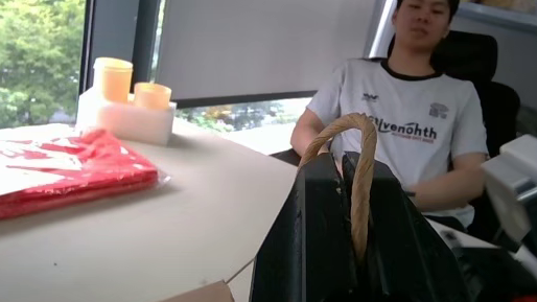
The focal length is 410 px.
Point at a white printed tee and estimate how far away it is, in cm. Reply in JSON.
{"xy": [427, 118], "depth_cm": 106.1}
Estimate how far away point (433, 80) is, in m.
1.093
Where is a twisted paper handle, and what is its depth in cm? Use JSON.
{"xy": [360, 121], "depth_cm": 7.9}
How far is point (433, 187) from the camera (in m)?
0.959
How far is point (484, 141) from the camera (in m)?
1.049
